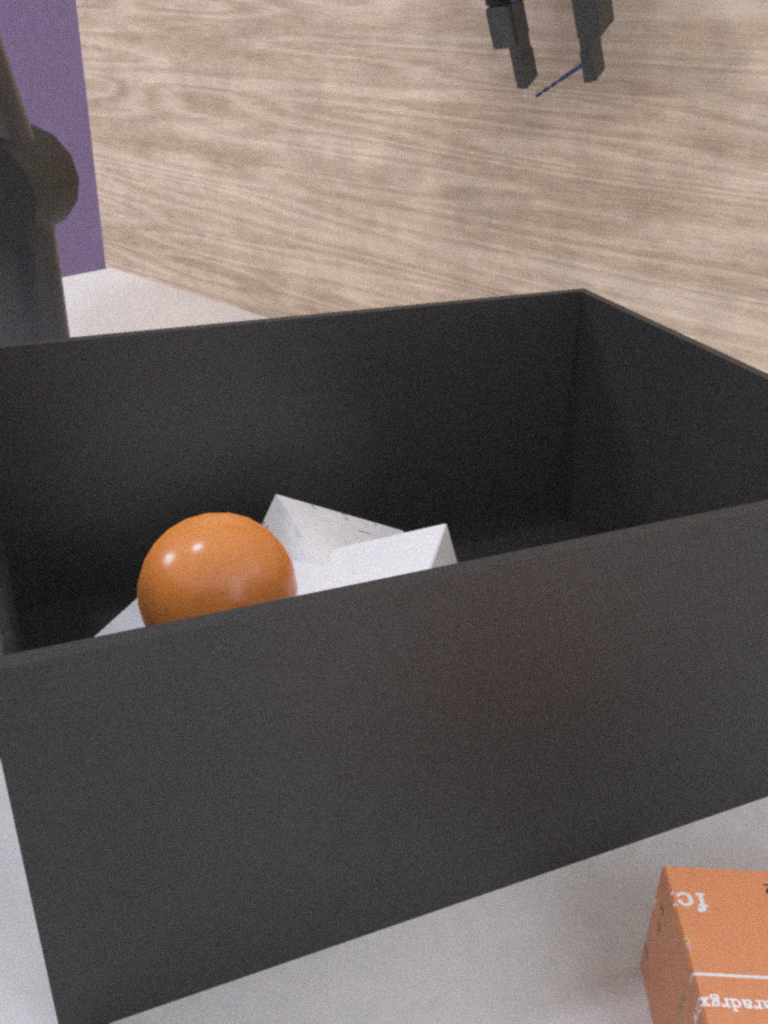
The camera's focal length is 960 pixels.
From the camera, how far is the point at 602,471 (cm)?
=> Around 66.1cm.
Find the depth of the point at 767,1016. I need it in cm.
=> Around 30.7cm.
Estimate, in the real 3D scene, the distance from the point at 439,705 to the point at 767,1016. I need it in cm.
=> Around 14.4cm.
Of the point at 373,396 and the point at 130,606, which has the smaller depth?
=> The point at 130,606.
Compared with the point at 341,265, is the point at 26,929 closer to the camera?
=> Yes.
